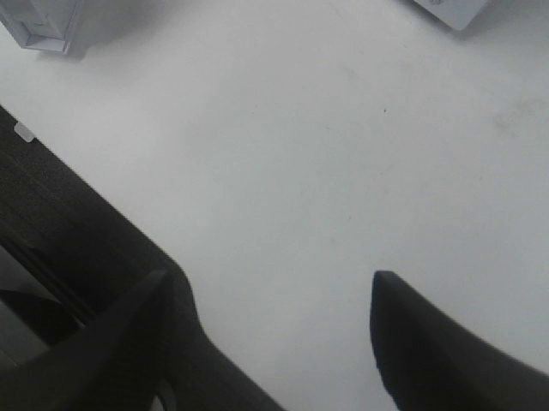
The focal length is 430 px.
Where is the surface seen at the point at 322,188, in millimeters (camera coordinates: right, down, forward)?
(39, 0, 349)

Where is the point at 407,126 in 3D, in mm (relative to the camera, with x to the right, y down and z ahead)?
(116, -55, 374)

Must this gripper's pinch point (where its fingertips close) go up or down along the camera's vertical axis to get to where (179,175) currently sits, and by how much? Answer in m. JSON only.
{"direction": "up", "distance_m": 0.042}

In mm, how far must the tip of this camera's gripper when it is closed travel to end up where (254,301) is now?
206

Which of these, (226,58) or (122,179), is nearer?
(122,179)

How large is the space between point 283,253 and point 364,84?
16.9 centimetres

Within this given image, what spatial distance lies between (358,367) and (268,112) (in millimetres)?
213

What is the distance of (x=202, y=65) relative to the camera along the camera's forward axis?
1.226 feet

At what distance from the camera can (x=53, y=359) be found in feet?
0.239

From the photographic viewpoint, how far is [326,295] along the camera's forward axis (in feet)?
1.062

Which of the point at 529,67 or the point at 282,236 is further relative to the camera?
the point at 529,67

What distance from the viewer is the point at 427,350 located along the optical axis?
87 millimetres

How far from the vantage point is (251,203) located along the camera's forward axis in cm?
34.1

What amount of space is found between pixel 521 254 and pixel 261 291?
212mm

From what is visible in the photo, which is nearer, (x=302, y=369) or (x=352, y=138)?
(x=302, y=369)

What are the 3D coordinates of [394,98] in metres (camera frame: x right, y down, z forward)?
(0.106, -0.080, 0.381)

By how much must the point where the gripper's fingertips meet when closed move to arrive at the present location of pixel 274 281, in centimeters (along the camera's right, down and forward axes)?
(0.0, 3.9, 20.4)

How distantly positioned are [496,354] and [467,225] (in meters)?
0.296

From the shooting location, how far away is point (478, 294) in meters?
0.334

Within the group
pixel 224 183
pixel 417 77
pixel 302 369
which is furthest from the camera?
pixel 417 77

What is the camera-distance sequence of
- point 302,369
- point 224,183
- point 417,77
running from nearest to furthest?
point 302,369, point 224,183, point 417,77

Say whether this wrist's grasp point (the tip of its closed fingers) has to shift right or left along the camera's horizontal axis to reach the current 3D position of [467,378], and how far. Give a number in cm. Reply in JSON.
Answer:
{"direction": "right", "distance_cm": 3.1}

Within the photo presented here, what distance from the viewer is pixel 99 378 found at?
0.068 meters

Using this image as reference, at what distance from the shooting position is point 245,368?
0.306 meters

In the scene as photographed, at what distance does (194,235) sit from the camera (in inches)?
12.99

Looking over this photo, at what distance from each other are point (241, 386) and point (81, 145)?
22.2 centimetres

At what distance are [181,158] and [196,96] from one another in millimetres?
58
